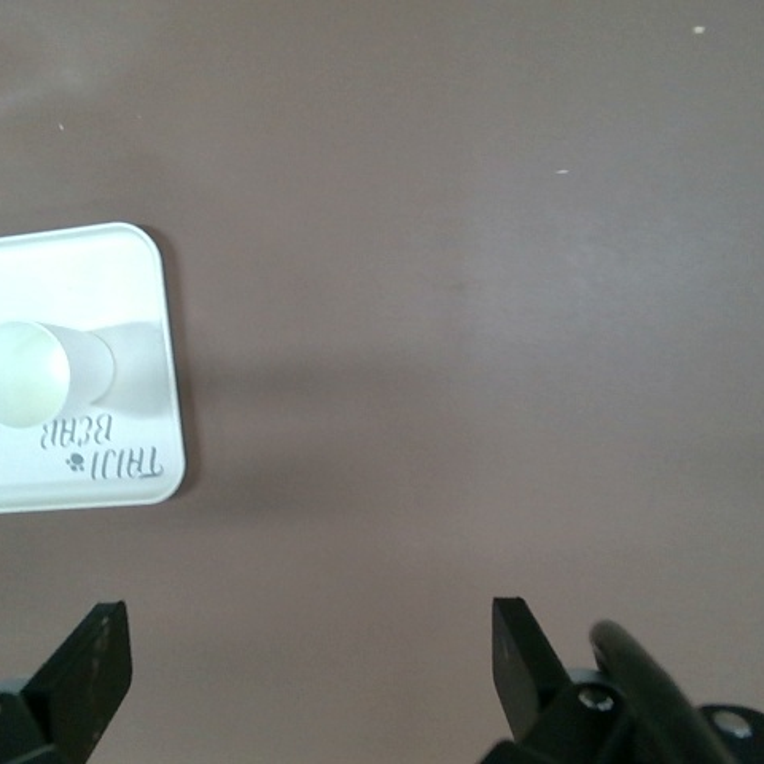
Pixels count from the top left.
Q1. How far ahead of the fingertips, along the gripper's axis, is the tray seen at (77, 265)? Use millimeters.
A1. Still 339 mm.

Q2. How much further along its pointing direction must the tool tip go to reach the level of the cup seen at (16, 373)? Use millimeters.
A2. Around 298 mm to go.

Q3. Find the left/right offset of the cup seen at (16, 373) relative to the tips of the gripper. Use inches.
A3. My estimate is 9.2 in to the left.

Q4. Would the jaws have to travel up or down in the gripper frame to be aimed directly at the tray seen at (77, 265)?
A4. Move up.

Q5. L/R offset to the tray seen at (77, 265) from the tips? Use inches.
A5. Approximately 8.0 in to the left.

